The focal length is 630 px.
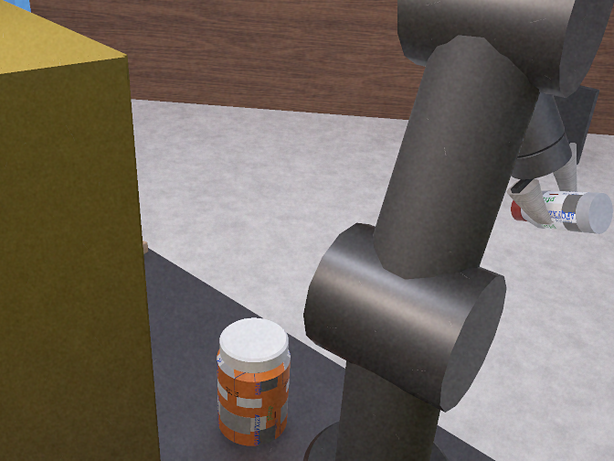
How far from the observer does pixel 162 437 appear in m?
0.540

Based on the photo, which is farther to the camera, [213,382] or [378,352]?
[213,382]

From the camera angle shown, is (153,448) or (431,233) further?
(153,448)

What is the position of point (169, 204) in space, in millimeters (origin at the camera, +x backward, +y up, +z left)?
(-2262, 93, 493)

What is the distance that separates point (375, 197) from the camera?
241.0 cm

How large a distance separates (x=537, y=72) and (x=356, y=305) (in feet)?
0.541

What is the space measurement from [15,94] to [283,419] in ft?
1.184

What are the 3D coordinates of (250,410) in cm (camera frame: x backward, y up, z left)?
(-51.0, -14.5, 4.5)

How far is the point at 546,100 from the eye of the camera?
620 mm

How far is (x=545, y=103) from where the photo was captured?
619 mm

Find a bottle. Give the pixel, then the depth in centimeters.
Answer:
[573,211], 65.8 centimeters

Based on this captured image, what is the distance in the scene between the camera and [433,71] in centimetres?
36.7

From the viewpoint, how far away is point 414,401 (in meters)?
0.400

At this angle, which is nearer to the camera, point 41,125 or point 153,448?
point 41,125

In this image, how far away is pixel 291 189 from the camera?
7.955 ft

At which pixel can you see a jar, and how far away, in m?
[253,381], 0.495 m

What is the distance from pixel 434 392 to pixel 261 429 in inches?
8.21

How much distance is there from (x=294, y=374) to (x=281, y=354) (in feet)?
0.410

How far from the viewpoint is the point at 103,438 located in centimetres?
38.9
